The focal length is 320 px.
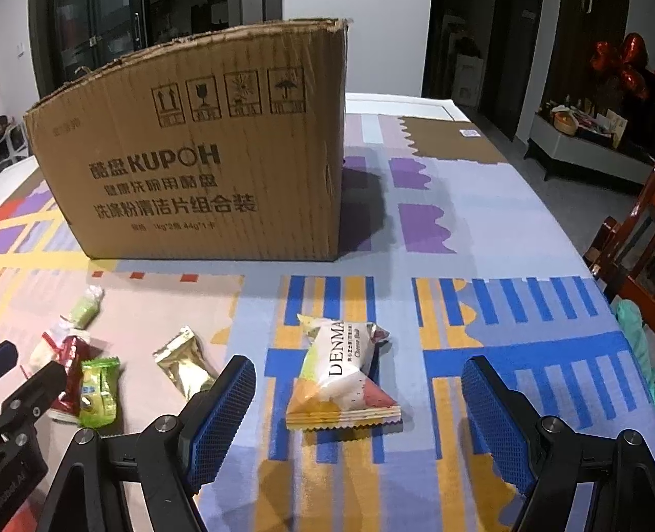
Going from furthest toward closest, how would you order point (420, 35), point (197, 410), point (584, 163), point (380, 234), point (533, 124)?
point (533, 124)
point (584, 163)
point (420, 35)
point (380, 234)
point (197, 410)

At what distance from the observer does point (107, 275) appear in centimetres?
22.0

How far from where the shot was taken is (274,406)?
14.8cm

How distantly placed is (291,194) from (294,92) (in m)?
0.060

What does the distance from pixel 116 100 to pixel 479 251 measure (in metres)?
0.266

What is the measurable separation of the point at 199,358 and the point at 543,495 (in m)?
0.166

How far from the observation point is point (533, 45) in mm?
1632

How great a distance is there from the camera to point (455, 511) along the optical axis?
0.103 m

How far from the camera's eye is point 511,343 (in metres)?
0.164

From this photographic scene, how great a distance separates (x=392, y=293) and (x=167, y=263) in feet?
0.558

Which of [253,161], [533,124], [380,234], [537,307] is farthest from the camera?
[533,124]

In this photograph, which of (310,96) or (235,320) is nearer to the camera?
(310,96)

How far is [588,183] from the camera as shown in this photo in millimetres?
1790

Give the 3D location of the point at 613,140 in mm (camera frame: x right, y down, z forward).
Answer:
(2018, -938, 1429)

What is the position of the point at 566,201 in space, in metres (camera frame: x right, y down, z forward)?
(1.537, -0.434, 1.597)

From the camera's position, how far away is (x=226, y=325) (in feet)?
0.607

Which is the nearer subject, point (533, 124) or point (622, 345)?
point (622, 345)

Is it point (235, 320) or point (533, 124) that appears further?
point (533, 124)

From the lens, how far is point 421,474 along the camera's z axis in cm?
11.9

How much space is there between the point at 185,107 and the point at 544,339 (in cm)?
24.8

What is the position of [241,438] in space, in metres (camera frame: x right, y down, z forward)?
(-0.044, 0.084, 0.136)

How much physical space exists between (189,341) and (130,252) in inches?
4.42

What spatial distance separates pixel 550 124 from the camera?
1.580 m
